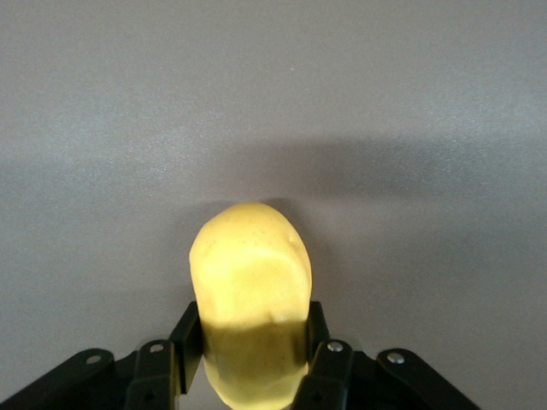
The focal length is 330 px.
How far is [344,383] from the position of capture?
0.09 m

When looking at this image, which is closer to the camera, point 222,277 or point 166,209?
point 222,277

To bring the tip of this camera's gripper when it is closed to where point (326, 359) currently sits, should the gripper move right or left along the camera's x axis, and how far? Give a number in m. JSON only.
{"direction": "right", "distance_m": 0.027}

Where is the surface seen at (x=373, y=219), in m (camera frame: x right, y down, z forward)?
(0.050, 0.006, 0.171)

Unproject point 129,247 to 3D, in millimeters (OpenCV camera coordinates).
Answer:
(-77, 20, 174)

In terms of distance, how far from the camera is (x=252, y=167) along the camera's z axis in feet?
0.55

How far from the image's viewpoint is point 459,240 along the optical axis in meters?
0.17

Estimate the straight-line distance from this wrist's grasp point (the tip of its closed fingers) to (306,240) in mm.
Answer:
53

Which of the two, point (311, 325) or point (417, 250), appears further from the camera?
point (417, 250)

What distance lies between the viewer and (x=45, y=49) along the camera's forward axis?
0.532 feet

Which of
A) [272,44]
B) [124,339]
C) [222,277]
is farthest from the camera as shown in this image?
[124,339]

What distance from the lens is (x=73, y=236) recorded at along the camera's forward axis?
6.85 inches

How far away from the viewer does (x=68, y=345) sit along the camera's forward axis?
18.2 centimetres

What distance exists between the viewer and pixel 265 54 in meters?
0.16

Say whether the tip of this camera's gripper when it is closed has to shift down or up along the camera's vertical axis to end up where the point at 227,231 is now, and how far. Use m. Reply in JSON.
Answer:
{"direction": "up", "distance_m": 0.053}

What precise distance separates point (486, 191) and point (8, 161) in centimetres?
24.6

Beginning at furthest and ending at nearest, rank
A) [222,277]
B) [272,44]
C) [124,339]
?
[124,339]
[272,44]
[222,277]

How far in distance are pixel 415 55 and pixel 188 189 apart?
0.13m

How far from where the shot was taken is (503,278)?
174 mm

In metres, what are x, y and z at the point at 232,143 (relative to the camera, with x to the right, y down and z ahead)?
(-0.022, -0.033, 0.167)

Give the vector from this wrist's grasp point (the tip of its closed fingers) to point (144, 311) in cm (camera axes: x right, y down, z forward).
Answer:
(-6.1, -0.6, 1.5)

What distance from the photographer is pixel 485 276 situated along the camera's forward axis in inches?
6.85

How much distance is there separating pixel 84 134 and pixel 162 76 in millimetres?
50

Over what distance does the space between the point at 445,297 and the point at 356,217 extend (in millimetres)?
66

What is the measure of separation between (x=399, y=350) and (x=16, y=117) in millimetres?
204

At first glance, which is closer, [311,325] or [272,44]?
[311,325]

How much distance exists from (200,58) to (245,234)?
93 millimetres
